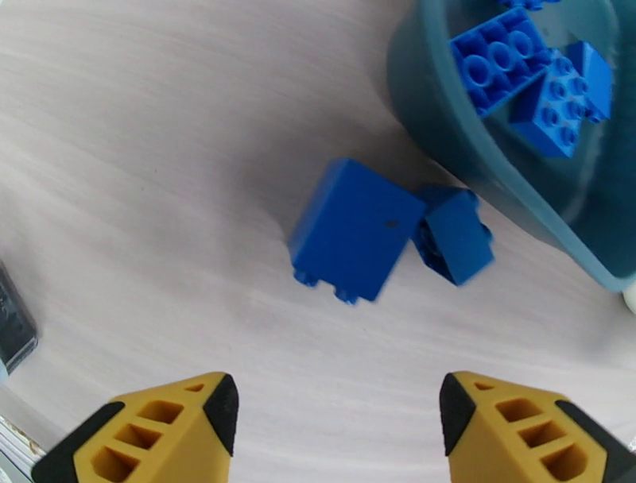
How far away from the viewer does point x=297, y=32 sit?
around 4.7 inches

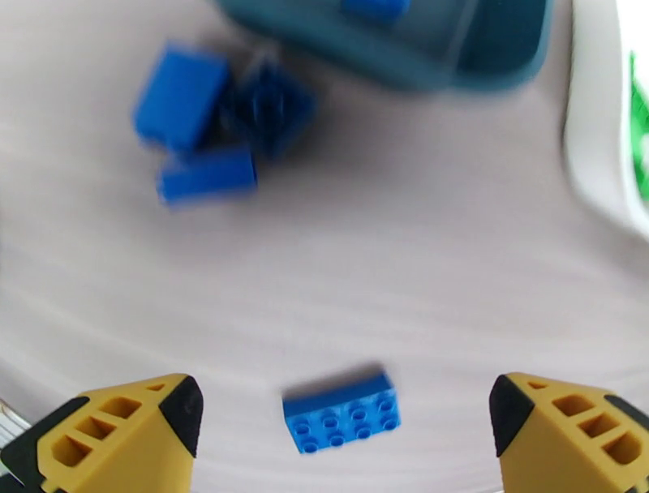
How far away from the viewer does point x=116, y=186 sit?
around 5.6 inches

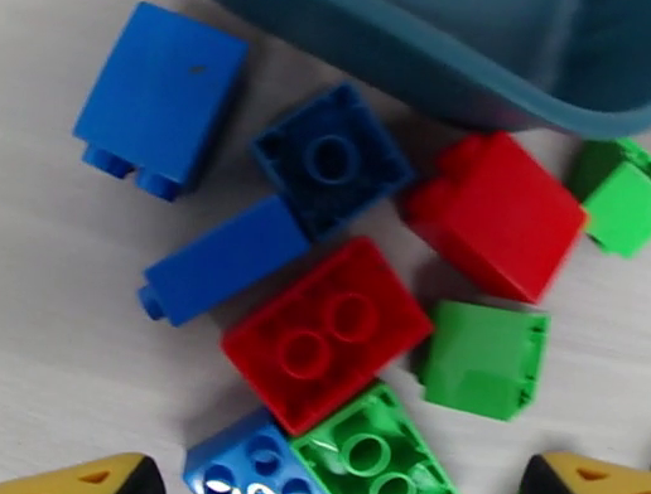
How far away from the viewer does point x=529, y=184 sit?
around 5.5 inches

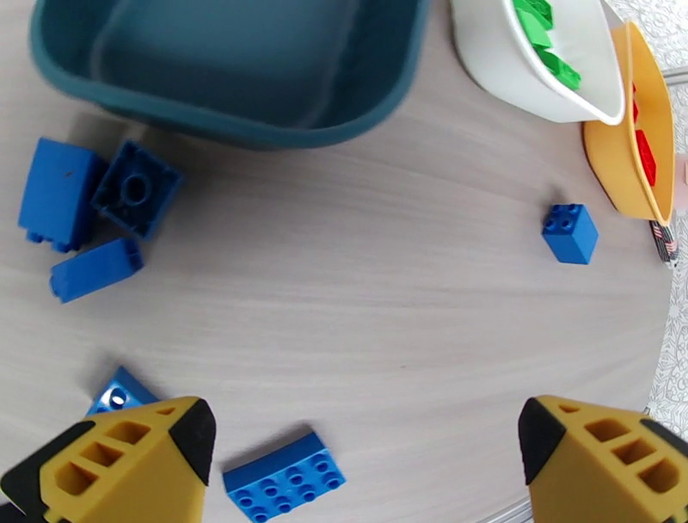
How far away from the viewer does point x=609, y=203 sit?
around 12.9 inches

